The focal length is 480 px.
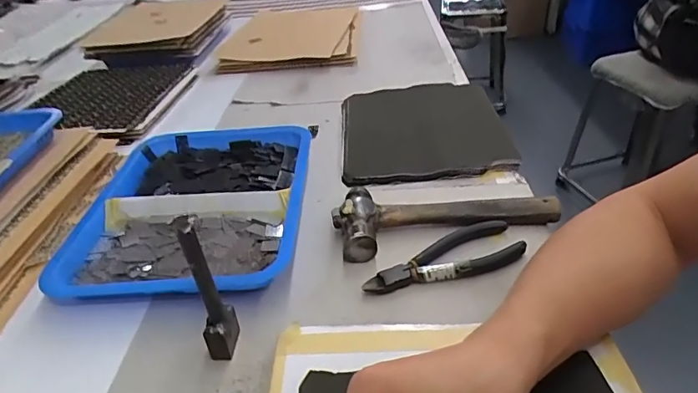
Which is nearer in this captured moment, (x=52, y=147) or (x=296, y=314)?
(x=296, y=314)

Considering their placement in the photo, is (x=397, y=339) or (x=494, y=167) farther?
(x=494, y=167)

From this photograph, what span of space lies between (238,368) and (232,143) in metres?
0.319

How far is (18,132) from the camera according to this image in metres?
0.569

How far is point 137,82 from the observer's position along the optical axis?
789mm

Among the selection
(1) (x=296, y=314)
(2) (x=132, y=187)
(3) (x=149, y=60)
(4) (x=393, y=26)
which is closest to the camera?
(1) (x=296, y=314)

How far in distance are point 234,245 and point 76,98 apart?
1.612 ft

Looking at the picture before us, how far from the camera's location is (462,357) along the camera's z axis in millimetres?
258

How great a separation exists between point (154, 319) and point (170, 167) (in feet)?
0.741

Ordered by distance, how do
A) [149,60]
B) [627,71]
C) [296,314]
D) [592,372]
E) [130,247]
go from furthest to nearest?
[627,71]
[149,60]
[130,247]
[296,314]
[592,372]

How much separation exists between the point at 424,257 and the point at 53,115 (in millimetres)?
464

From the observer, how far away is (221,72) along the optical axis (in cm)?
88.7

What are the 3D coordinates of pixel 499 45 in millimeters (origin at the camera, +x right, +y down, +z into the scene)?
(624, -624, 1973)

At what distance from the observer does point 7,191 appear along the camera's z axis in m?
0.479

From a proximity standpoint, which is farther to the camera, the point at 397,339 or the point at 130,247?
the point at 130,247

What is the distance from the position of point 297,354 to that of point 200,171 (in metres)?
0.285

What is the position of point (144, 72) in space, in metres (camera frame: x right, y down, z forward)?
(-0.355, -0.214, 0.825)

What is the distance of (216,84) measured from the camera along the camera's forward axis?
2.815ft

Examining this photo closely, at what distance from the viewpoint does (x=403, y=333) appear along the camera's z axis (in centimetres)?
35.7

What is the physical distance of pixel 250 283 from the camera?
39.5cm

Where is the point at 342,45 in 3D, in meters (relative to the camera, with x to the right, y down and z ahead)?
(-0.011, -0.274, 0.867)

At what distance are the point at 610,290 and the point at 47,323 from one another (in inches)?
17.27

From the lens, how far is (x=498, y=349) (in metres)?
0.262
